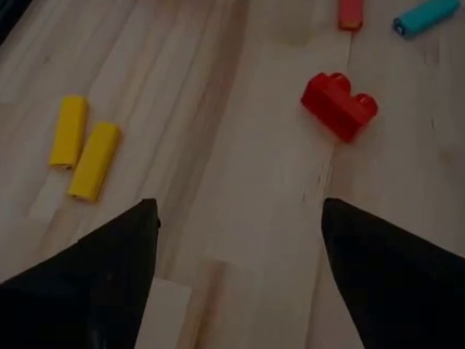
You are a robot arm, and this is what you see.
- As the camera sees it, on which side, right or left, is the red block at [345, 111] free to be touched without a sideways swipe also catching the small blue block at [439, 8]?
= left
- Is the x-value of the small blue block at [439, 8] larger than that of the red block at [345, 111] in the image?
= yes
